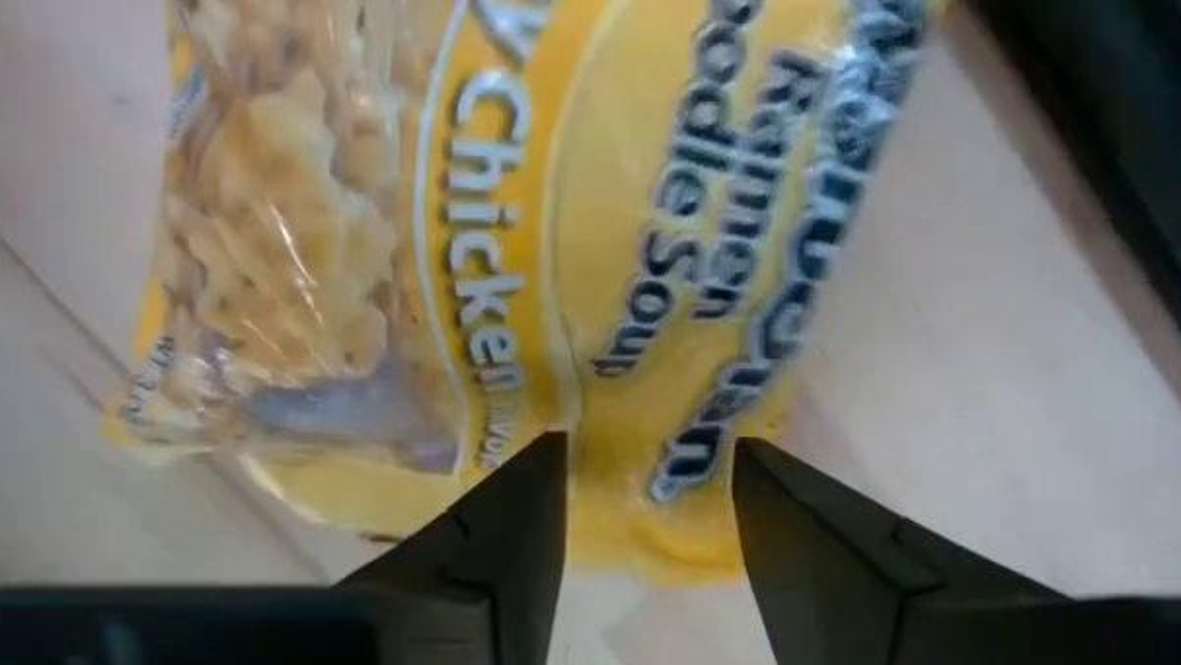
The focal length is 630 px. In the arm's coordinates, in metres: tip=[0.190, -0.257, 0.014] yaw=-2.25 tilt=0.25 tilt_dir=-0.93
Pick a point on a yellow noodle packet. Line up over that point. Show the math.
Yellow noodle packet: pixel (509, 197)
Going straight down, the gripper lands at: (656, 460)
Offset right in the image: about -0.023 m
Offset up in the image: about 0.042 m
Image right, in the arm's axes = (cos(yaw), sin(yaw)) = (cos(-2.25), sin(-2.25)) = (-0.628, -0.778)
Image up, in the arm's axes = (-sin(yaw), cos(yaw)) = (0.778, -0.628)
Move = offset right * image right + offset up * image up = -0.023 * (-0.628, -0.778) + 0.042 * (0.778, -0.628) = (0.047, -0.008) m
New position = tip + move = (0.190, -0.257) + (0.047, -0.008) = (0.237, -0.265) m
Distance to move = sqrt(0.047^2 + (-0.008)^2) = 0.048 m
Lined up to begin with (within 0.02 m)? 0.048 >= 0.02, so no
